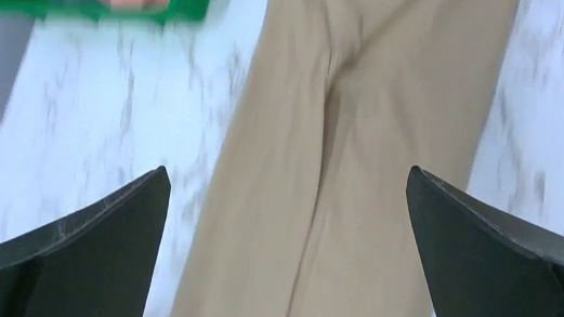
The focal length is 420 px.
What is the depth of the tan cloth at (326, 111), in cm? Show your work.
Actual span ≈ 22.1 cm
Opposite edges: (244, 89), (473, 152)
Apparent span = sqrt((473 - 244)^2 + (152 - 89)^2) = 238 px
Distance = focal length * actual span / apparent span = 420 * 22.1 / 238 = 39.0 cm
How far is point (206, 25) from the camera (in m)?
0.472
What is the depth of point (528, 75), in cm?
31.2
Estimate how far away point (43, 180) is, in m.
0.549
